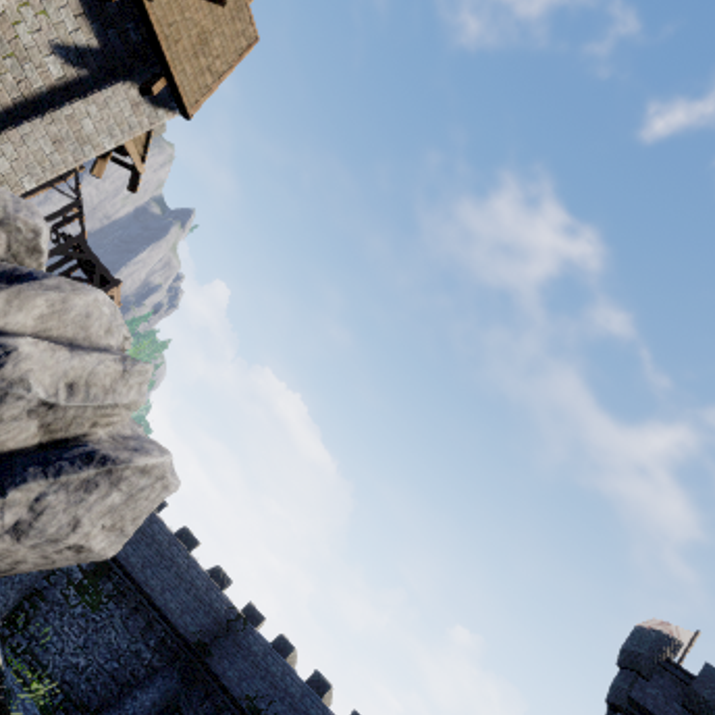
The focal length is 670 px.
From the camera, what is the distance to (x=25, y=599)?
32.1m

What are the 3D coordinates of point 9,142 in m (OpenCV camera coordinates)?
(-5.48, -3.45, 10.99)

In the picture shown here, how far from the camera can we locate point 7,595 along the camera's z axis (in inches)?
1214

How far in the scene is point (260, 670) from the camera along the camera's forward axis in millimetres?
32056

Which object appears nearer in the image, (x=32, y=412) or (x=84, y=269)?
(x=32, y=412)

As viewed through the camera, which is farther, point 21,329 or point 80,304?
point 80,304

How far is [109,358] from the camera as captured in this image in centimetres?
801

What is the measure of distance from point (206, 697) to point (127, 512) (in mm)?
27332

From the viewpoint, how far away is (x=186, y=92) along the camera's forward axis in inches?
486

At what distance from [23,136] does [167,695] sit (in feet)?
94.0

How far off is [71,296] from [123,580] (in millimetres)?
28417

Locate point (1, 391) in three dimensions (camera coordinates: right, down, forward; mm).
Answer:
(-3416, 313, 6791)

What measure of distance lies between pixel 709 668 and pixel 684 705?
166 cm

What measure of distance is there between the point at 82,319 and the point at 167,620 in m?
28.8

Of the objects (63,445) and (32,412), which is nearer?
(32,412)

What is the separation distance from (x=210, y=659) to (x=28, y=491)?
2877cm

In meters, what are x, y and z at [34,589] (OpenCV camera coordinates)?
(-14.62, 10.53, 32.27)

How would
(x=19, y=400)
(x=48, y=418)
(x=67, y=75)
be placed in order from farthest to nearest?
(x=67, y=75) → (x=48, y=418) → (x=19, y=400)

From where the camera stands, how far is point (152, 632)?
33373mm

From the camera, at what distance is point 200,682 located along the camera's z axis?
3283cm

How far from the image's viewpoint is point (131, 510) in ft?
29.2

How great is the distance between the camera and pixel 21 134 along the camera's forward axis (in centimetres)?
1105

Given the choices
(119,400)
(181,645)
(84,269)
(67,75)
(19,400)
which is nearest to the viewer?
(19,400)
